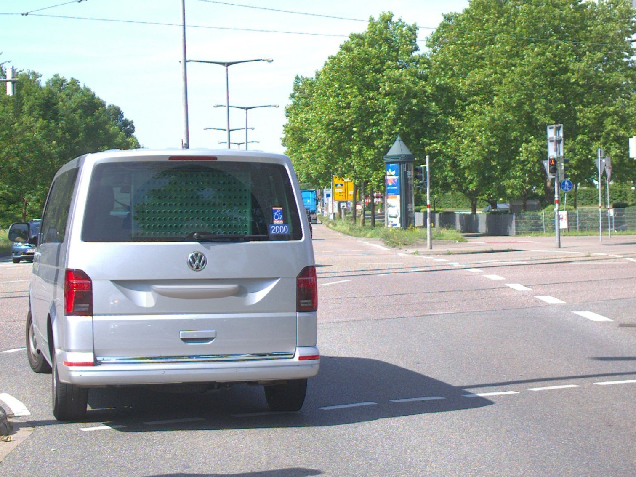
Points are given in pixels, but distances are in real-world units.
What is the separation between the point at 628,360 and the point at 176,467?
22.7ft

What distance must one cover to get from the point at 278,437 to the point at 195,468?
48.4 inches

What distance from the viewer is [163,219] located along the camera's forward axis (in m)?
9.66

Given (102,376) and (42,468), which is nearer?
(42,468)

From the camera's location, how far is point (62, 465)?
29.0 ft

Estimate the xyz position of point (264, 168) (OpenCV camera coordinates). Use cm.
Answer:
(-36, -47, 976)

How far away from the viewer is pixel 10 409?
1124cm

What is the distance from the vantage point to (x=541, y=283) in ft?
85.5

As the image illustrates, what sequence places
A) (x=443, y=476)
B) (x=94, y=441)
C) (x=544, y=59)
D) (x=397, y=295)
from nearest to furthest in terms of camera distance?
(x=443, y=476), (x=94, y=441), (x=397, y=295), (x=544, y=59)

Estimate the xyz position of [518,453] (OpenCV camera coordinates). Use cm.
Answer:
(127, 135, 917)

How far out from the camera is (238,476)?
27.4ft

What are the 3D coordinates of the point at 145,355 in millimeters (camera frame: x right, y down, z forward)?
(-1130, 764, 9444)

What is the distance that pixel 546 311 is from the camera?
67.7 ft

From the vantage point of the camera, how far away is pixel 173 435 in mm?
9849

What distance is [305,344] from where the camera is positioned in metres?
9.74

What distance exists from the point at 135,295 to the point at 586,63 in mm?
73165

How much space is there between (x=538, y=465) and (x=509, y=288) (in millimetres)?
16659

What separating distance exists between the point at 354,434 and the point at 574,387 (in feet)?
10.4

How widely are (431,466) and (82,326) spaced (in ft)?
8.18

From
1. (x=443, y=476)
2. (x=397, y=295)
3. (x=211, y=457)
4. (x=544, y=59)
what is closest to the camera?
(x=443, y=476)

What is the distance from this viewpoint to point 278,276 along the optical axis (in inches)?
381

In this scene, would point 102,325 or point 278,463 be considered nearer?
point 278,463

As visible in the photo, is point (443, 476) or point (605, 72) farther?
point (605, 72)
